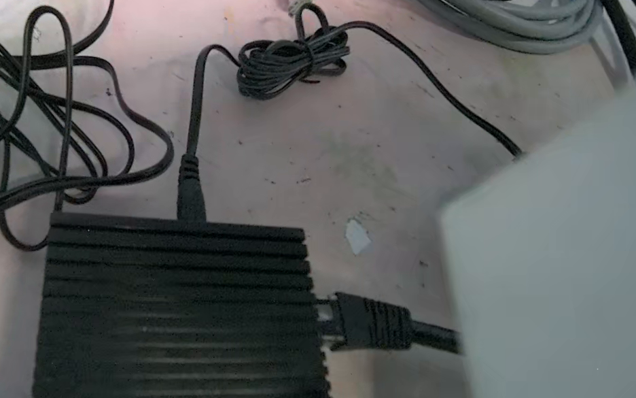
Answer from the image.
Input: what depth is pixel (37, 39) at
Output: 14.4 centimeters
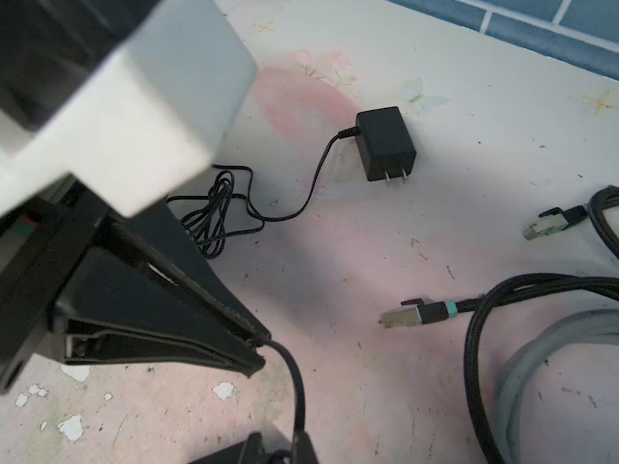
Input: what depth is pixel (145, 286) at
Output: 11.2 centimeters
